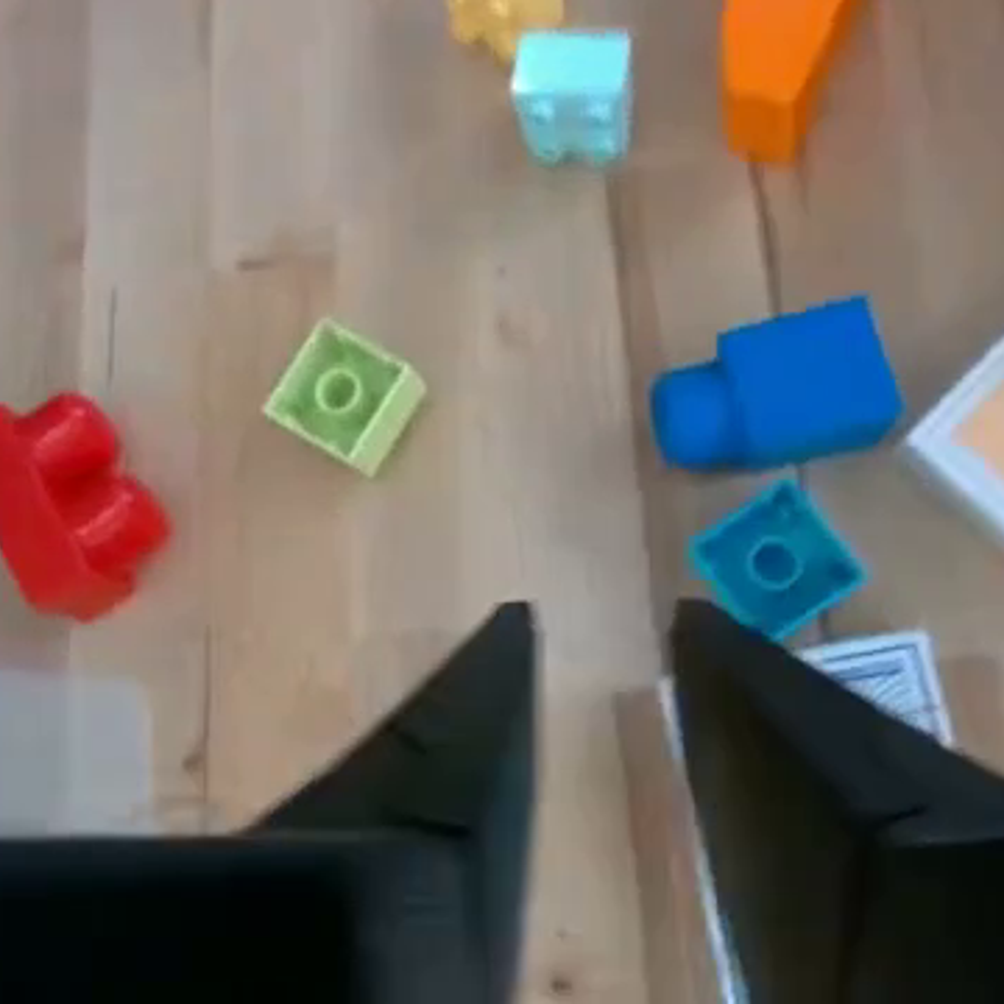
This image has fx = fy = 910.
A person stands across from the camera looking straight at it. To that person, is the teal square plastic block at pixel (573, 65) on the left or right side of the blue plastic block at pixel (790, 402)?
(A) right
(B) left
(A) right
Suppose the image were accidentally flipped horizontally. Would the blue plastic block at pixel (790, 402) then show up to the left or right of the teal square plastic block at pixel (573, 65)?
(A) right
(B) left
(B) left
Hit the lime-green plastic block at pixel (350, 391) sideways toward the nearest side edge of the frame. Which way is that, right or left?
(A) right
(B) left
(B) left
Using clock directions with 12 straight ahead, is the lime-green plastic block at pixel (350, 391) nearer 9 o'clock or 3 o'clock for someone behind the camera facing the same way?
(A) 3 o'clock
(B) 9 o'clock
(B) 9 o'clock
